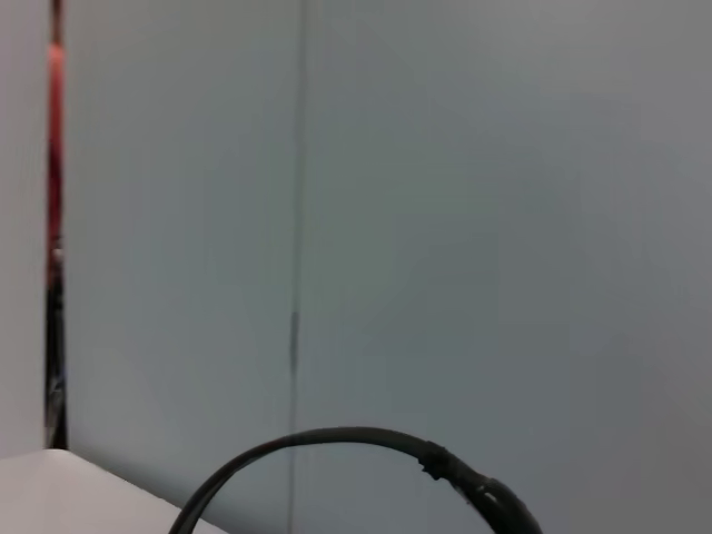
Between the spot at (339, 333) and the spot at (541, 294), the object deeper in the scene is the spot at (339, 333).
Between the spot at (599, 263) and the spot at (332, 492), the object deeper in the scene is the spot at (332, 492).
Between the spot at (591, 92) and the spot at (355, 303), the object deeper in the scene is the spot at (355, 303).
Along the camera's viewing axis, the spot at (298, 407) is 22 inches out.
